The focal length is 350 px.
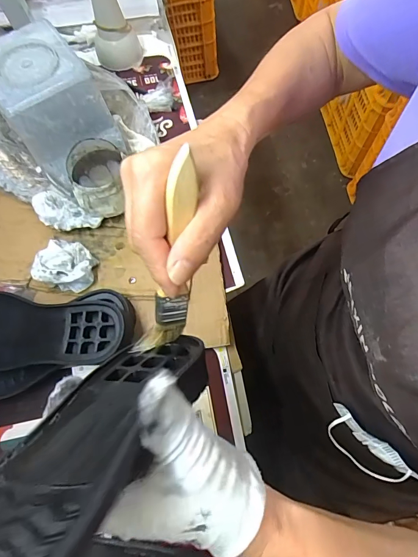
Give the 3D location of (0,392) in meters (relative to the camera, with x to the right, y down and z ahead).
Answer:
(-0.218, 0.120, 0.398)

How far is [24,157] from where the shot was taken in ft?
1.59

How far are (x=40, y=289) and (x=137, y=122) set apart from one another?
0.25 m

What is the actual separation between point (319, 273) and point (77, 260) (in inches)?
11.36

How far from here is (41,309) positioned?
15.14 inches

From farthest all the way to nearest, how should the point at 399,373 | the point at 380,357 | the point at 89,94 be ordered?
the point at 89,94 → the point at 380,357 → the point at 399,373

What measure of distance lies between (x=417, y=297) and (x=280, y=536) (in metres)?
0.16

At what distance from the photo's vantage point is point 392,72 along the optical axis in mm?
287

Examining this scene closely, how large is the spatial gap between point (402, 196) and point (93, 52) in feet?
1.84

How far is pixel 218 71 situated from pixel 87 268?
1446 millimetres

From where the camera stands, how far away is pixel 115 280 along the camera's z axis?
42.8 cm

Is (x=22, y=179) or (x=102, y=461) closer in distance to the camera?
(x=102, y=461)

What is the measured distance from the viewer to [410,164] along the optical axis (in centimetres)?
21.7

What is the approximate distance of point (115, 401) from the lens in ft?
0.67

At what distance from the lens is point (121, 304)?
1.309ft

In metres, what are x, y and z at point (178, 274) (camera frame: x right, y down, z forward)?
(-0.017, -0.003, 0.207)

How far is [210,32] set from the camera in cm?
132.5

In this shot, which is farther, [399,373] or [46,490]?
[399,373]

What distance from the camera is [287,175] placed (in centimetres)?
139.0

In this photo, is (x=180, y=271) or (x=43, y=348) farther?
(x=43, y=348)

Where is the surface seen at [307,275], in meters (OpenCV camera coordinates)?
(0.130, -0.005, 0.454)

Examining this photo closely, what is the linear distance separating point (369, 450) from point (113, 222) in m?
0.38

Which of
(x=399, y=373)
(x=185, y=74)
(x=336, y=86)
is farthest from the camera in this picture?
(x=185, y=74)
